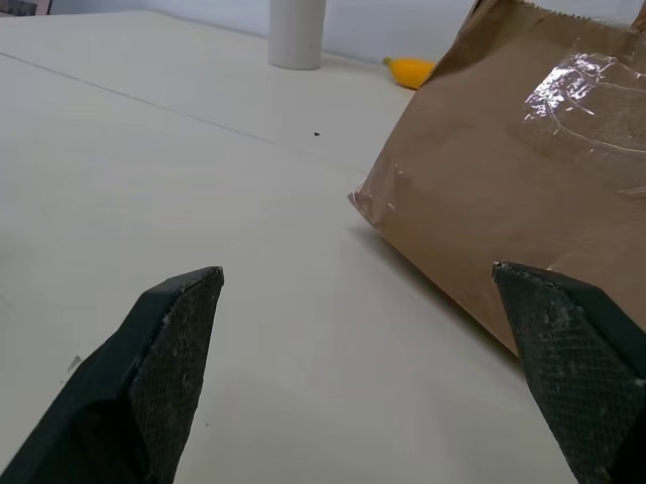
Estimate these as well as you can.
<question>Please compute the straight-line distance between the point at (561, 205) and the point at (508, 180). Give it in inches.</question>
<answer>That's roughly 0.9 inches.</answer>
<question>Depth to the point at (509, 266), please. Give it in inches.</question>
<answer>Its depth is about 3.8 inches.</answer>
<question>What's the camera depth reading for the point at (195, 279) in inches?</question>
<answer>3.4 inches or so.</answer>
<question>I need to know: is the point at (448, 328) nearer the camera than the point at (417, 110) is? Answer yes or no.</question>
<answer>yes</answer>
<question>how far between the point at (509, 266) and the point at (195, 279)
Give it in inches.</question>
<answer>approx 2.9 inches</answer>
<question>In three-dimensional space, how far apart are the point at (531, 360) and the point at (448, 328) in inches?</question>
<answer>That's roughly 3.6 inches.</answer>
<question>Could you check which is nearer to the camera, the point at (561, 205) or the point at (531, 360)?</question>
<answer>Should be the point at (531, 360).</answer>
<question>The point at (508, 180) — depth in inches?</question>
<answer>Roughly 6.6 inches.</answer>
